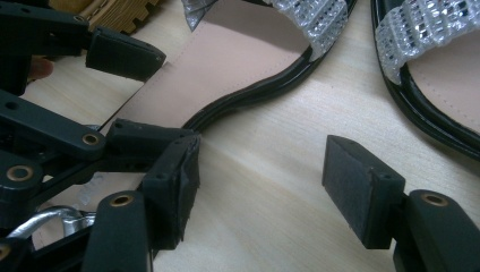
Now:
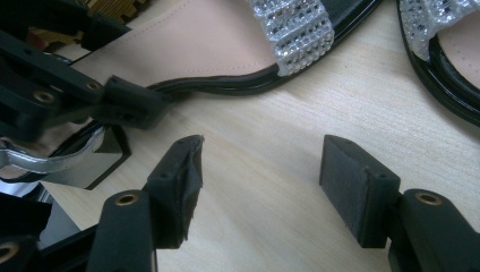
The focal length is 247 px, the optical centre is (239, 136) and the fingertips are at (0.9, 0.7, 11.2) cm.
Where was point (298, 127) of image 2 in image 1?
[289, 141]
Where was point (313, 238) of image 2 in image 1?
[303, 244]
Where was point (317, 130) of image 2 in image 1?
[306, 145]
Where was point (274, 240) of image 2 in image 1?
[268, 246]
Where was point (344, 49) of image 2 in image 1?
[330, 70]
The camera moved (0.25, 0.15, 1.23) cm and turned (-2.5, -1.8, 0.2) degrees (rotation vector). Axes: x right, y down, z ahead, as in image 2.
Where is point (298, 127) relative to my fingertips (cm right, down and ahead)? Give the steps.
In image 1: (289, 141)
Lens distortion: small
With the camera's turn undone = (289, 141) rotated by (2.5, 1.8, -0.2) degrees = (297, 130)
Parallax in y = 130 - 127 = 3 px, too small to triangulate
Estimated depth: about 13.2 cm
Right of the camera = (x - centre x) * depth / focal length = (298 - 239) * 13.2 / 247 = 3.2 cm
Down from the camera = (y - centre y) * depth / focal length = (127 - 136) * 13.2 / 247 = -0.5 cm
Offset = (right, down, depth) - fingertips = (3.2, -0.5, 13.2) - (0.9, 0.7, 11.2) = (2.3, -1.2, 2.0) cm
Between the fingers? no
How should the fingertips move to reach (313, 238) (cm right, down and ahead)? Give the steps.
In image 1: (303, 244)
Lens distortion: small
With the camera's turn undone = (303, 244) rotated by (2.5, 1.8, -0.2) degrees = (310, 232)
Parallax in y = 232 - 238 = -6 px, too small to triangulate
Estimated depth: about 11.8 cm
Right of the camera = (x - centre x) * depth / focal length = (313 - 239) * 11.8 / 247 = 3.5 cm
Down from the camera = (y - centre y) * depth / focal length = (238 - 136) * 11.8 / 247 = 4.9 cm
Offset = (right, down, depth) - fingertips = (3.5, 4.9, 11.8) - (0.9, 0.7, 11.2) = (2.6, 4.2, 0.6) cm
Between the fingers? no
